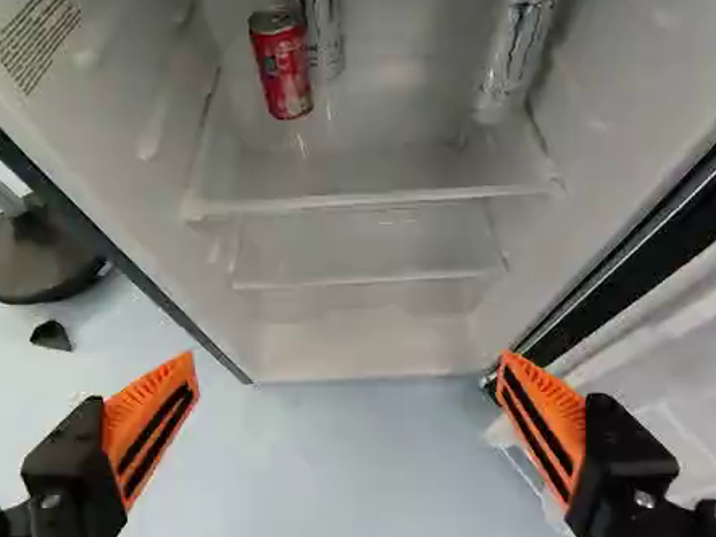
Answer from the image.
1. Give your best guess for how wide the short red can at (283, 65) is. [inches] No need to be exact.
2 in.
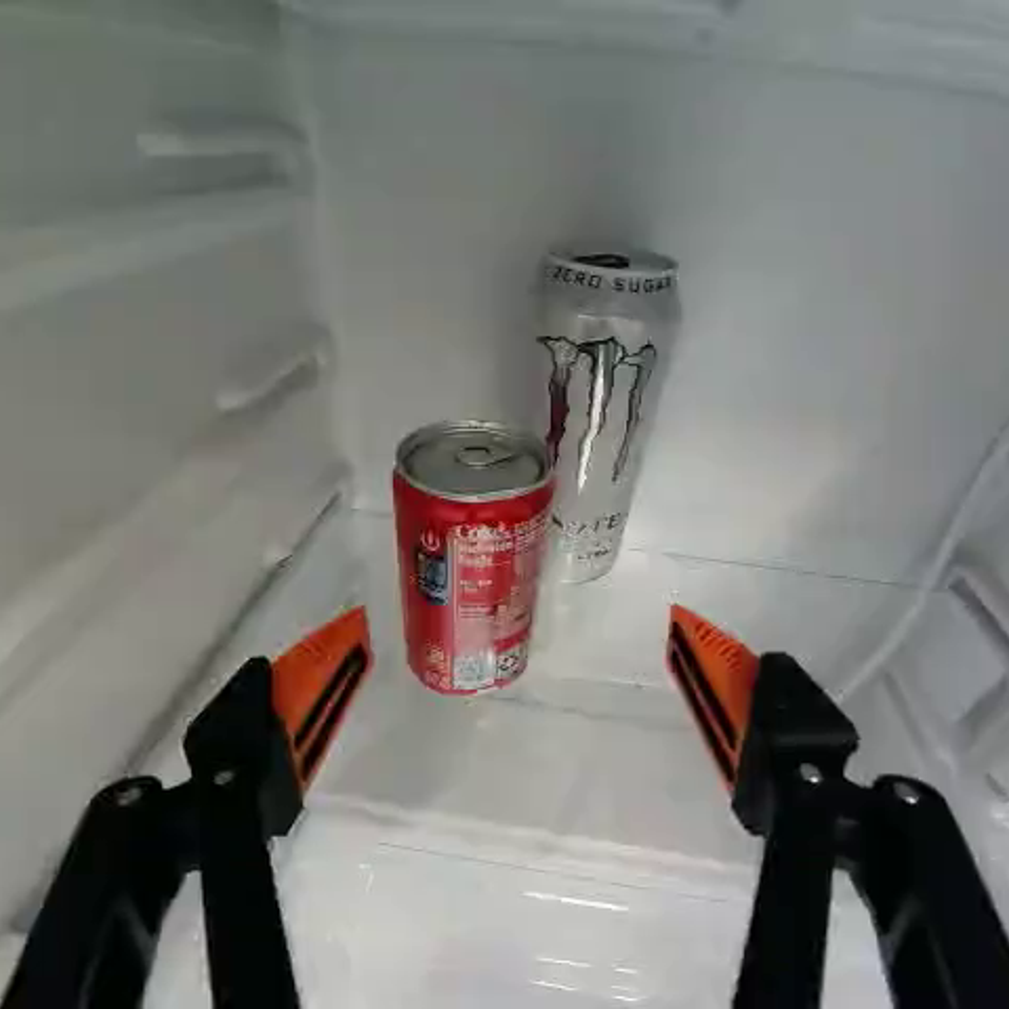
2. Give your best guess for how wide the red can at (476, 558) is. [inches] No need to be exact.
2 in.
